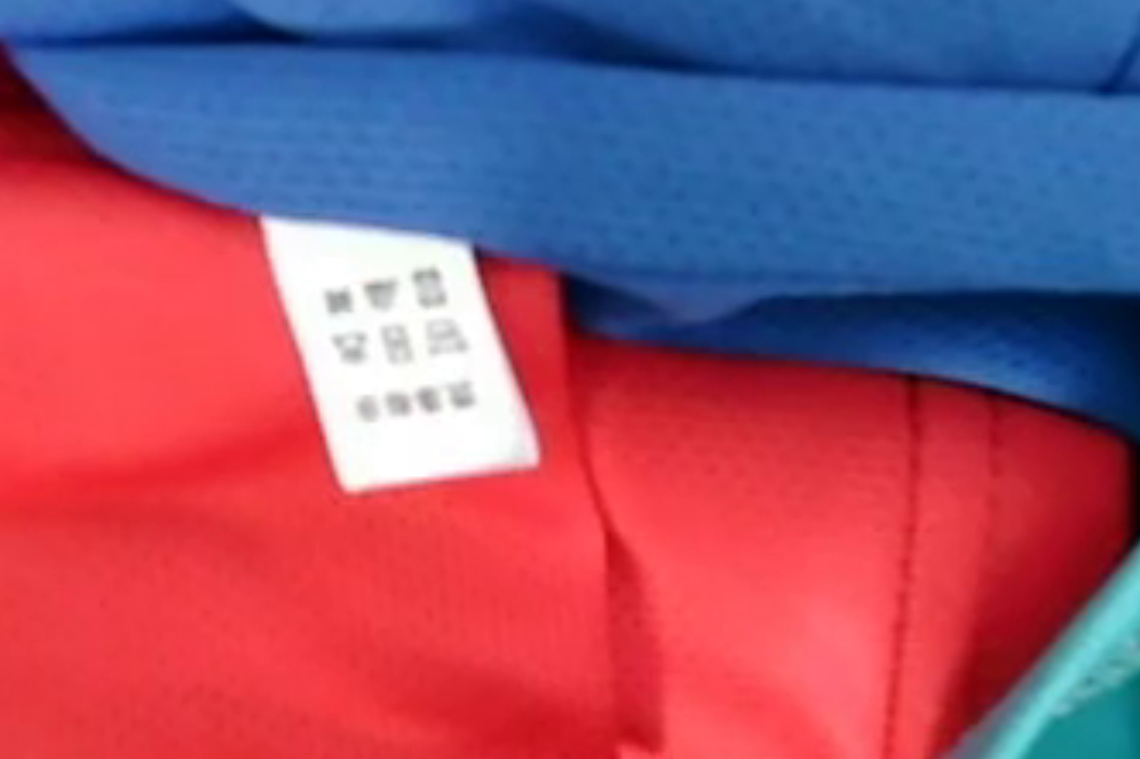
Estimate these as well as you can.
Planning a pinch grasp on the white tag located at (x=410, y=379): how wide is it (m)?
That'd be about 0.013 m.

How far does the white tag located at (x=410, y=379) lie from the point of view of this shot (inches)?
Roughly 3.8 in.

